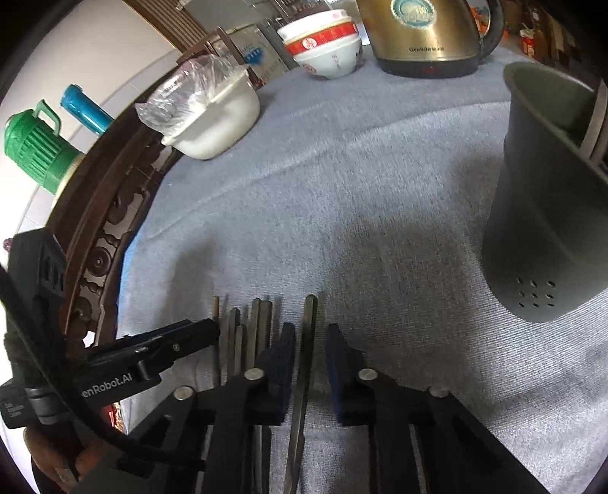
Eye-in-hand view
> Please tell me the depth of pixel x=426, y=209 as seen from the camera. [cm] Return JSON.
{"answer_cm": 13.4}
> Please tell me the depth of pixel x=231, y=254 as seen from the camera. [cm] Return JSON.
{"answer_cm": 20.2}
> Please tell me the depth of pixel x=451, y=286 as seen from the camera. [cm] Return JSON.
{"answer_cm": 11.1}
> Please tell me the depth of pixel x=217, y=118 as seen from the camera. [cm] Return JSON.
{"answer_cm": 25.9}
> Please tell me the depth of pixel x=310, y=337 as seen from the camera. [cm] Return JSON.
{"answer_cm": 13.6}
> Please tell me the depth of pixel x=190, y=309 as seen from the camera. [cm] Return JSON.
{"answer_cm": 20.2}
